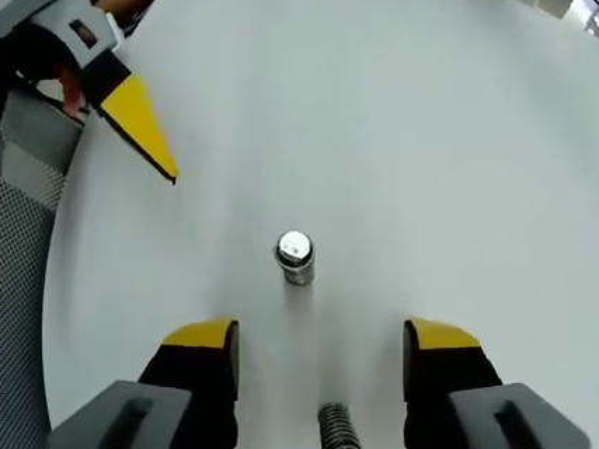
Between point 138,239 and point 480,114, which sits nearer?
point 138,239

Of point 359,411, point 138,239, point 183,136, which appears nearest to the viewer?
point 359,411

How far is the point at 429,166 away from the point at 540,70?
9.27 inches

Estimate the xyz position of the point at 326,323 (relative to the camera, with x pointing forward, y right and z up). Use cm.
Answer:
(15.3, 1.4, -5.3)

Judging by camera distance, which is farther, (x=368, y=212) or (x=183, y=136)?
(x=183, y=136)

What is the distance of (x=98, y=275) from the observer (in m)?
0.162

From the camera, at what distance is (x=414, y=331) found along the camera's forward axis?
0.333 ft

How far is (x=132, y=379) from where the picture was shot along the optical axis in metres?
0.141

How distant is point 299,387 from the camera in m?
0.141

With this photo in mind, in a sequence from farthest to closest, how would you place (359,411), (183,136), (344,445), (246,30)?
(246,30)
(183,136)
(359,411)
(344,445)

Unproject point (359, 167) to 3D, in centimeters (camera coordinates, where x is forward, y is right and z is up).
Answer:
(18.4, 3.8, 3.6)

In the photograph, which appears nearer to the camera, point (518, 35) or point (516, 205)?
point (516, 205)

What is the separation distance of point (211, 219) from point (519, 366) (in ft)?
0.714

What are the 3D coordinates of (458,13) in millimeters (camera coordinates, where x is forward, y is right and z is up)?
(253, 191, 250)

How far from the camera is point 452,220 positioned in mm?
170

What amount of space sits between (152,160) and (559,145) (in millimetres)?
313

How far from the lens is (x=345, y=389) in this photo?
0.140 metres

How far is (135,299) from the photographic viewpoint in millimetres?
157

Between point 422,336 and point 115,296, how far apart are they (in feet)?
0.559

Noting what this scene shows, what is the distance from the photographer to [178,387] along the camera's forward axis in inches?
2.77

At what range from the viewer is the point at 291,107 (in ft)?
0.659

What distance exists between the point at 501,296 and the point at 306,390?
0.129 metres

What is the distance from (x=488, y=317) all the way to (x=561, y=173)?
152 mm
